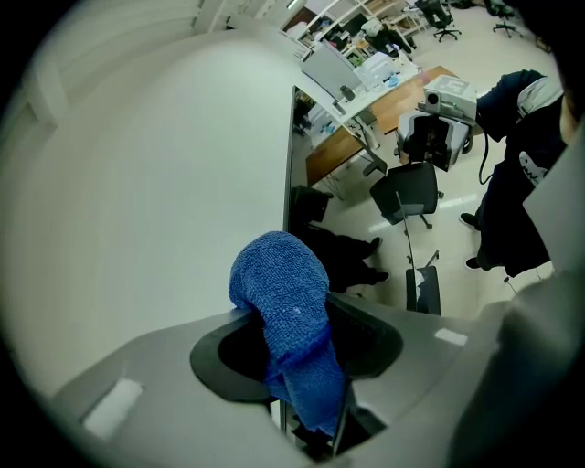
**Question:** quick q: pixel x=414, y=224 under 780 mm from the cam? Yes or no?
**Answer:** no

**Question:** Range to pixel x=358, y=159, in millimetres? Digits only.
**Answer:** 1940

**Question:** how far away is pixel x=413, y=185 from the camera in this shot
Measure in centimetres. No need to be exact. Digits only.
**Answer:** 89

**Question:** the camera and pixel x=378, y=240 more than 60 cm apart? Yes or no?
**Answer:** yes

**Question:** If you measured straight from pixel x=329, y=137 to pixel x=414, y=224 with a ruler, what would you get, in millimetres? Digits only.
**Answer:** 1476

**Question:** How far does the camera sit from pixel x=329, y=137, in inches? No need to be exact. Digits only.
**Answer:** 62

